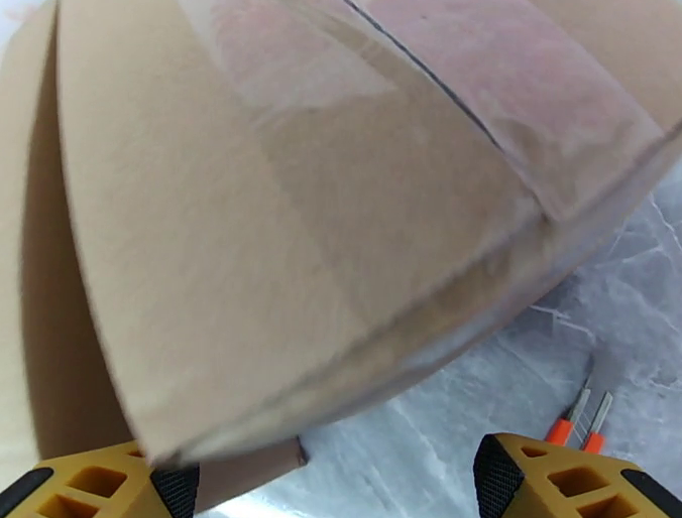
<question>Range to point [420, 510]? [centimetres] Roughly is fine. Say it as you would aloud.</question>
<answer>nineteen centimetres</answer>
<question>Can you tell how far point [493, 506] is from the camera? [centimetres] Roughly is fine. Say it as you would aloud.</question>
<answer>eight centimetres</answer>
<question>Depth comparison between point [241, 124] and point [664, 338]: which is farther?</question>
<answer>point [664, 338]</answer>
<question>Can you tell if point [445, 483] is closer to the camera than point [83, 93]?</question>
<answer>no</answer>
